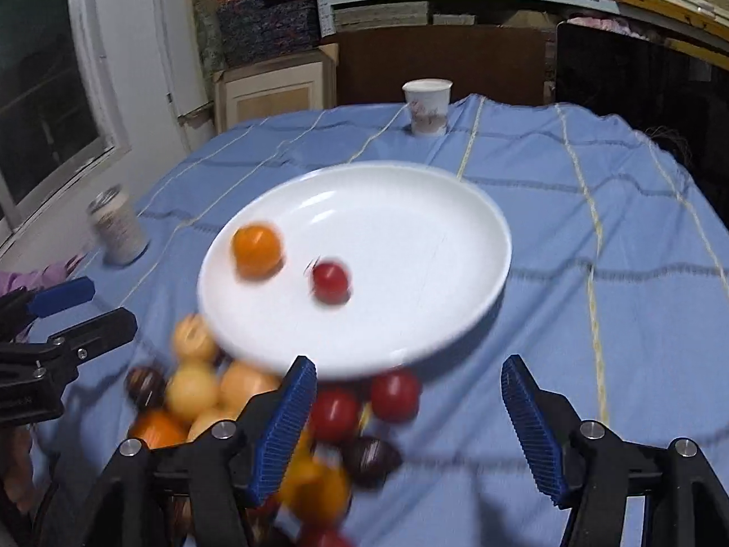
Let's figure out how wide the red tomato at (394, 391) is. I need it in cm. I'd estimate 2.7 cm.
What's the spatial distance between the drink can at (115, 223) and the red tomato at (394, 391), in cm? Close to 38.3 cm.
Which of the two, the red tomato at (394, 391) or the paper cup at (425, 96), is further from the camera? The paper cup.
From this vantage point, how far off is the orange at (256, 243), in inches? Somewhere near 10.4 in.
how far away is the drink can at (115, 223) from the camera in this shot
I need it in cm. About 30.0 cm.
